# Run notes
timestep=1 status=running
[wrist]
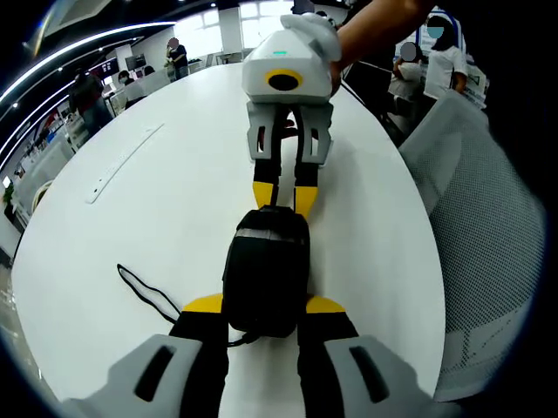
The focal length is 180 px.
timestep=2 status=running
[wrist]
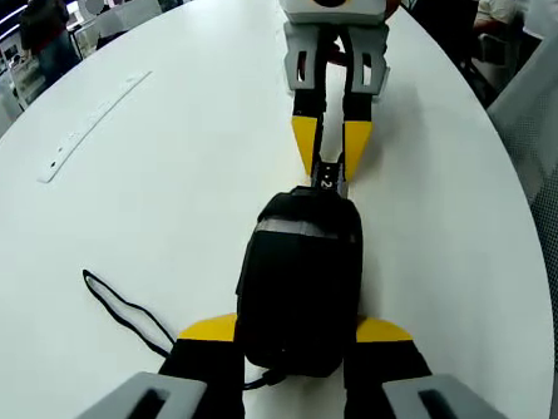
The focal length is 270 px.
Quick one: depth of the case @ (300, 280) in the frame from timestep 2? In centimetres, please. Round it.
Around 9 centimeters.

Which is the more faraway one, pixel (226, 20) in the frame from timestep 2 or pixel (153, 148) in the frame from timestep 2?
Pixel (226, 20) in the frame from timestep 2.

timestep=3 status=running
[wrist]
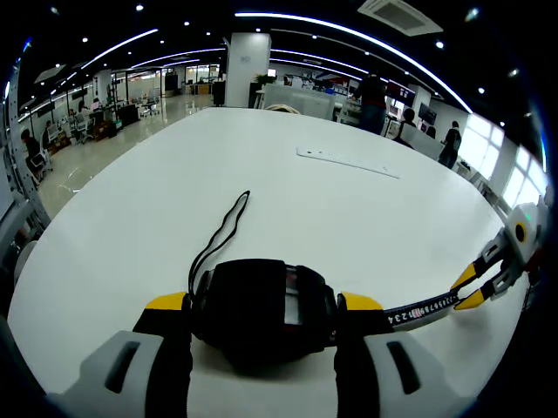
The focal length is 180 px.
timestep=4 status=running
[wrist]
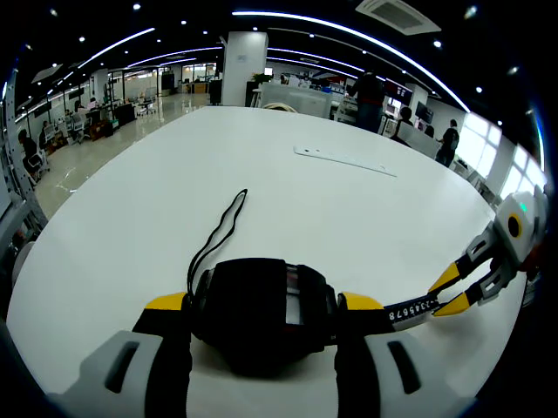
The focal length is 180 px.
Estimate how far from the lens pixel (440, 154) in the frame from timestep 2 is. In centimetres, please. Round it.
Around 22 centimeters.

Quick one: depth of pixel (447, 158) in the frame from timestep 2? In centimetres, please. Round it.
Around 22 centimeters.

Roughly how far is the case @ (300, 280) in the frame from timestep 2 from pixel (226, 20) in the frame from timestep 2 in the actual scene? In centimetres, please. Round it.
Around 80 centimeters.

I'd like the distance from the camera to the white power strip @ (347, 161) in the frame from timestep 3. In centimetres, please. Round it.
Around 42 centimeters.

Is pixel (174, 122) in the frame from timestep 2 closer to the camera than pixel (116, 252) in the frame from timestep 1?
No.

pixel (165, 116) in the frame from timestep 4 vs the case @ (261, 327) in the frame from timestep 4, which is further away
Pixel (165, 116) in the frame from timestep 4.

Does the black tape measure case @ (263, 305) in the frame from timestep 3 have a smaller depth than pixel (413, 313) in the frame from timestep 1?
Yes.

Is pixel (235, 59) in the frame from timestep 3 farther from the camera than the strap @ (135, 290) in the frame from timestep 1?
Yes.

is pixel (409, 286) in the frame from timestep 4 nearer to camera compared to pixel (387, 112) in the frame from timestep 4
Yes.

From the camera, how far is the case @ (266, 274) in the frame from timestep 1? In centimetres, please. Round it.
Around 8 centimeters.

